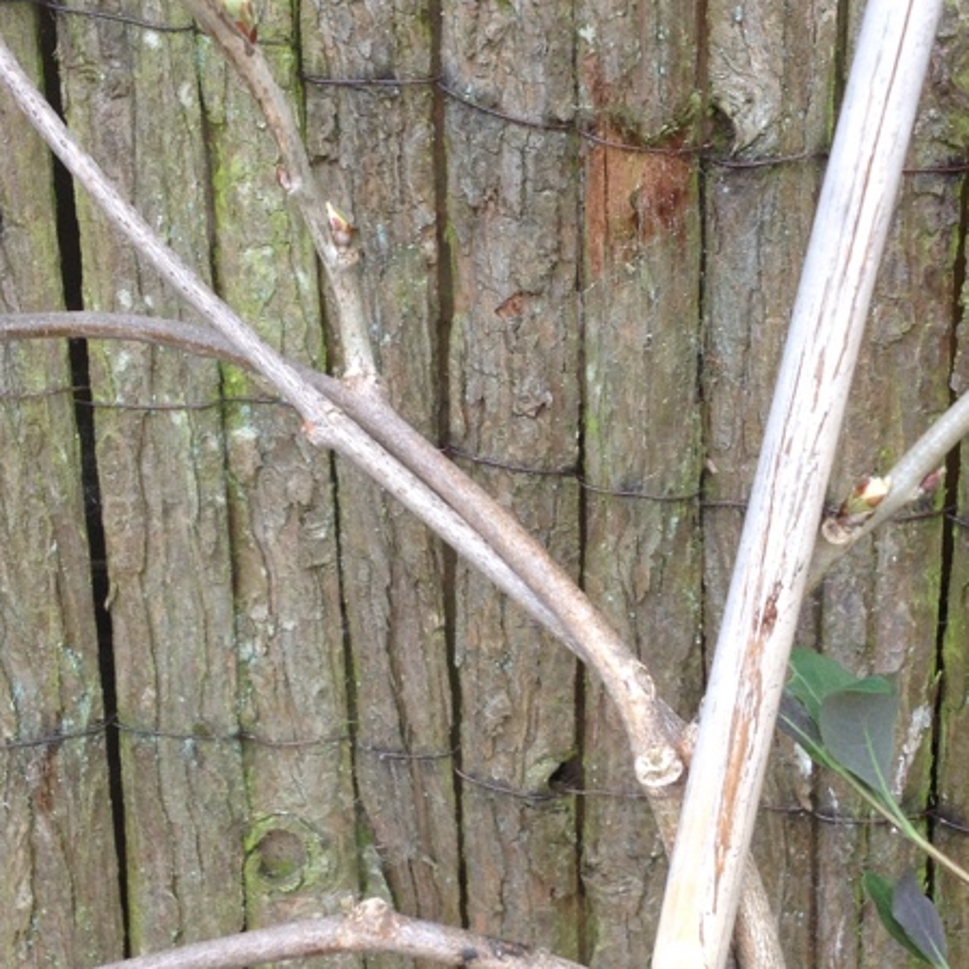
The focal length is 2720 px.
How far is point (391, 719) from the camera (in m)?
0.909
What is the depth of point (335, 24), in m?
0.837
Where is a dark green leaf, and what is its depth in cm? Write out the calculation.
Pixel: (862, 730)
Opposite edges: (860, 680), (872, 790)
Span in pixels = sqrt((872 - 860)^2 + (790 - 680)^2) = 111 px
Physical span: about 3.0 cm
Distance = focal length * physical span / span in pixels = 2720 * 3.0 / 111 = 73.5 cm
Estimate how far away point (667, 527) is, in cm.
87.1
